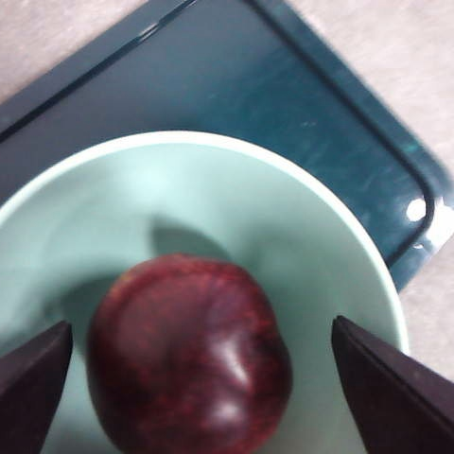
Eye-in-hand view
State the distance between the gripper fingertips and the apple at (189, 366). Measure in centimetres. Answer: about 2.2cm
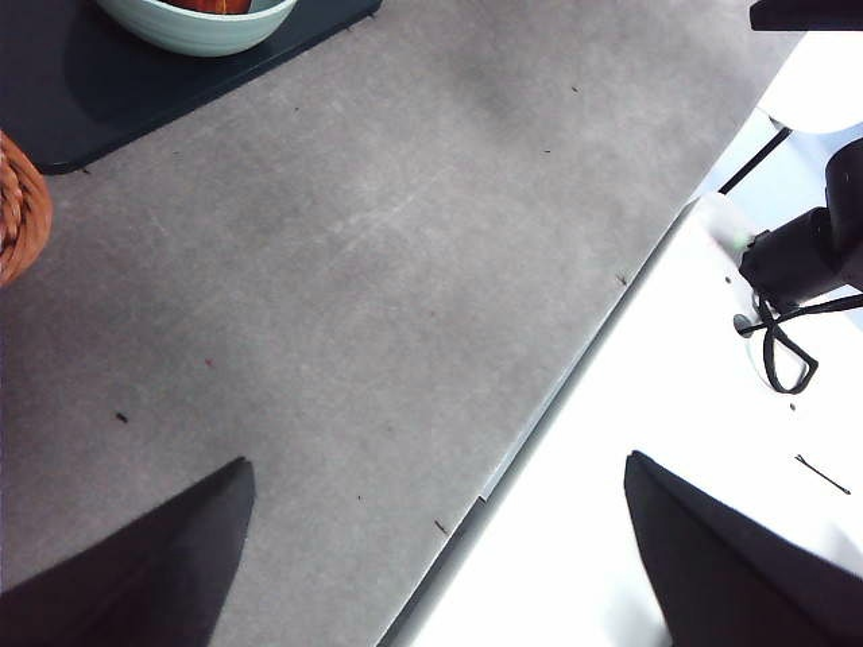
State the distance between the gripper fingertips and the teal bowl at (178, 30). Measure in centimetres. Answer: about 27.2cm
